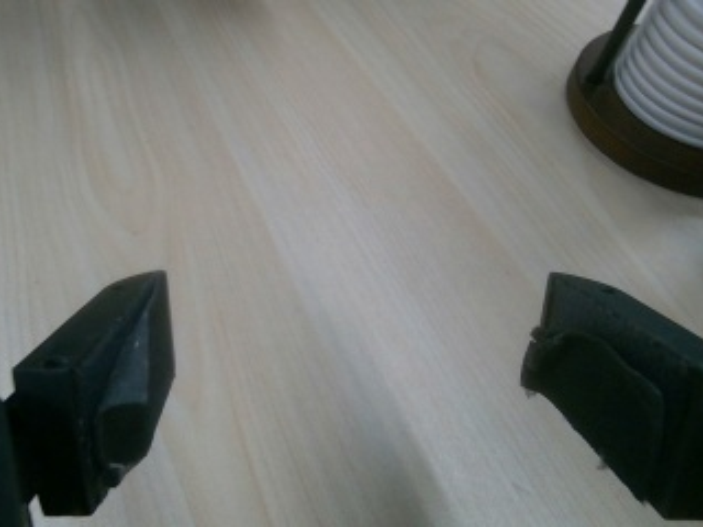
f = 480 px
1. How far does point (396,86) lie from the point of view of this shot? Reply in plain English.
Point (396,86) sits 24 centimeters from the camera.
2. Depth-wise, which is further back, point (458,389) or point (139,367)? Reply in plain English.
For point (458,389) versus point (139,367), the deeper object is point (458,389).
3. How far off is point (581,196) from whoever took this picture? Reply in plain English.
Measured from the camera, point (581,196) is 21 centimeters away.
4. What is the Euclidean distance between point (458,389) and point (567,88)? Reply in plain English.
The vector from point (458,389) to point (567,88) has a length of 16 centimeters.
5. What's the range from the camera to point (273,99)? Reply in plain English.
The distance between the lens and point (273,99) is 23 centimeters.
